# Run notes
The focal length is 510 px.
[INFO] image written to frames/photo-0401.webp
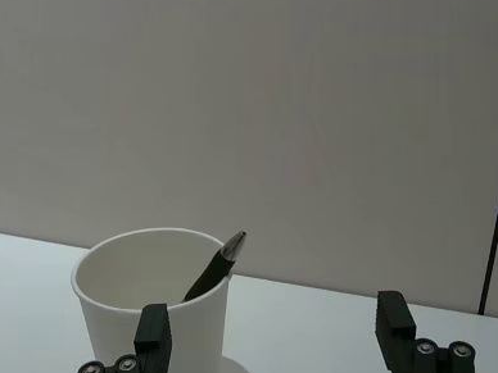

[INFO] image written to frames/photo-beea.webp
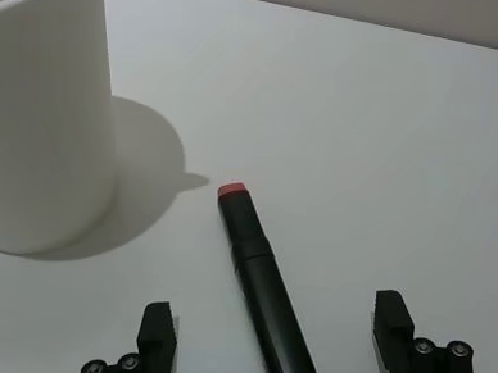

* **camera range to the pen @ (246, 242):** 19.4 cm
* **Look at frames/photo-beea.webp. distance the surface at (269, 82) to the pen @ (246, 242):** 10.6 cm
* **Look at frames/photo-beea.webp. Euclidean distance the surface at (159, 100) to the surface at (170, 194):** 5.8 cm
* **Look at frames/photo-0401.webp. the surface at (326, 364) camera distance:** 37.4 cm
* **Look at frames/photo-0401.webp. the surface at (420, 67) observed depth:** 35.7 cm
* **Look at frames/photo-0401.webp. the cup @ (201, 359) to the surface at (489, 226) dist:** 24.8 cm
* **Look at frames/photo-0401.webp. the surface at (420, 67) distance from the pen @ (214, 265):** 20.9 cm
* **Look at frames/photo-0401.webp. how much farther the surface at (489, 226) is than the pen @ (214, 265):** 11.9 cm
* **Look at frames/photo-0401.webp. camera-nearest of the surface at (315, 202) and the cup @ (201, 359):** the cup @ (201, 359)
